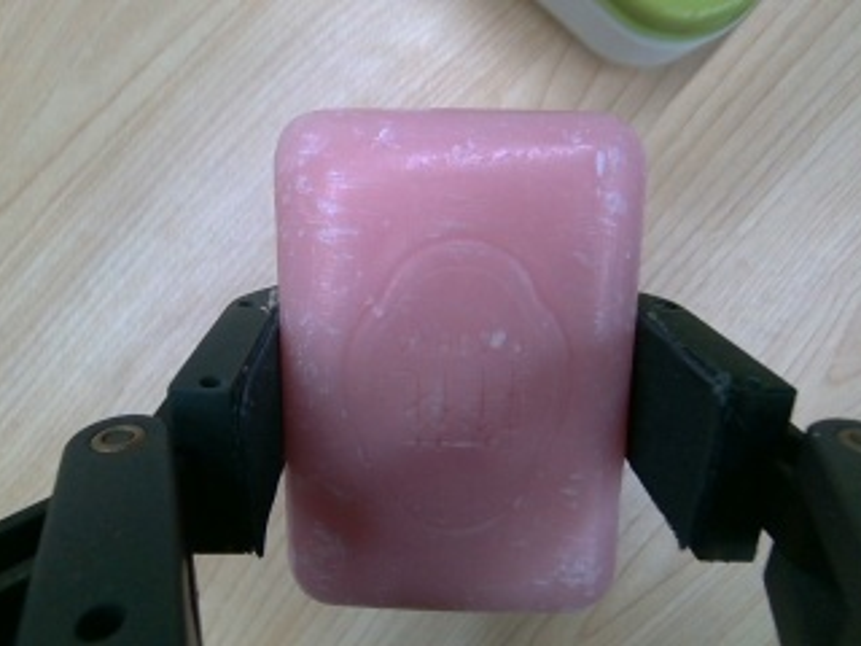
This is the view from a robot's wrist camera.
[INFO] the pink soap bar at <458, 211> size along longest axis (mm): 66
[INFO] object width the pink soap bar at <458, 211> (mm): 45
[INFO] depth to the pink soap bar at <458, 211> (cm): 7
